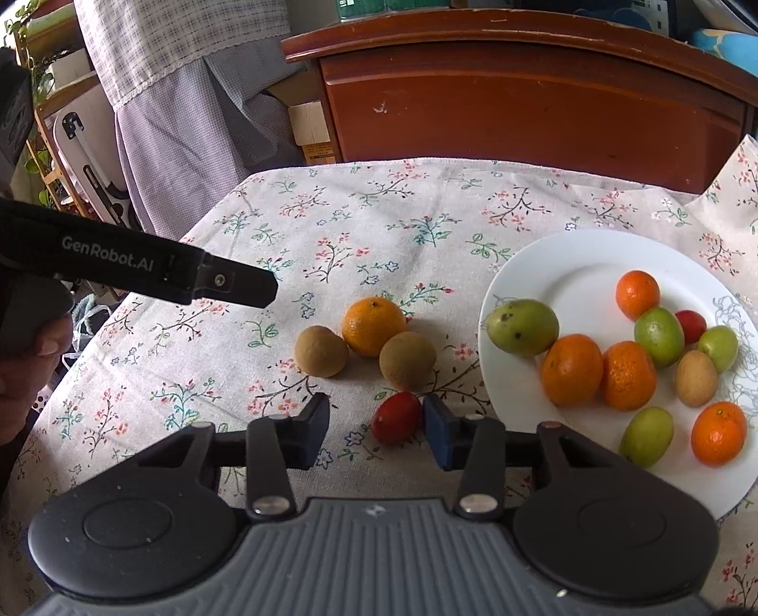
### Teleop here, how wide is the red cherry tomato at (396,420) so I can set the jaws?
~1.0 inches

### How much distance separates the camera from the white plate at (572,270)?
~8.0 inches

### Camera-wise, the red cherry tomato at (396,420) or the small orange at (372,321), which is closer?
the red cherry tomato

